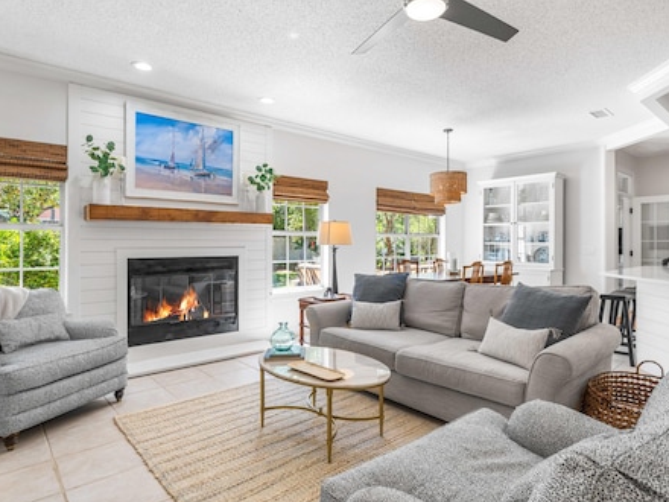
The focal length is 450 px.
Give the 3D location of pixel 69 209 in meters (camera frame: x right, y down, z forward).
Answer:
(-2.29, -0.36, 4.01)

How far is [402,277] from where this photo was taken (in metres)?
4.03

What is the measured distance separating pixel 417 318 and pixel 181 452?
202 centimetres

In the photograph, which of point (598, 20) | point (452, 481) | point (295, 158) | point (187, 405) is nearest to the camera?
point (452, 481)

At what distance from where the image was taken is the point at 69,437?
2.81 meters

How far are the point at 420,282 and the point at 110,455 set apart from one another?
2.57 meters

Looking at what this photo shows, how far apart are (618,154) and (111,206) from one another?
6.48m

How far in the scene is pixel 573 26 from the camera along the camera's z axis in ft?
9.36

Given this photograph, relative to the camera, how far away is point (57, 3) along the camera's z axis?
9.27 feet

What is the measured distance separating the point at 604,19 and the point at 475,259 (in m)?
5.01

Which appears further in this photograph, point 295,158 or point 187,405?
point 295,158

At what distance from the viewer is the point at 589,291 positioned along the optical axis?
9.43ft

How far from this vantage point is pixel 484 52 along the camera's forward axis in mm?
3280

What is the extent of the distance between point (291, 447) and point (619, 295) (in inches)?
139

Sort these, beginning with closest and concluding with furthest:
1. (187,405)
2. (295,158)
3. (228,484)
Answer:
(228,484) → (187,405) → (295,158)

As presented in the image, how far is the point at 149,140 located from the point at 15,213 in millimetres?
1264

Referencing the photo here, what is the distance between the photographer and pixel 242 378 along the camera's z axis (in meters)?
3.90

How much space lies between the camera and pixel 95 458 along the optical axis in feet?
8.34

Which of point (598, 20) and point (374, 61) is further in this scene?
point (374, 61)

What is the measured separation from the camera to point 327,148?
5.80 m

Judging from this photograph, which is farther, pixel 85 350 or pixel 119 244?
pixel 119 244

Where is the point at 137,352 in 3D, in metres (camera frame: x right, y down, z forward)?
(-1.86, 0.96, 4.38)

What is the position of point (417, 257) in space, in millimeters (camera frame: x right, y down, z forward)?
(1349, 108, 7103)
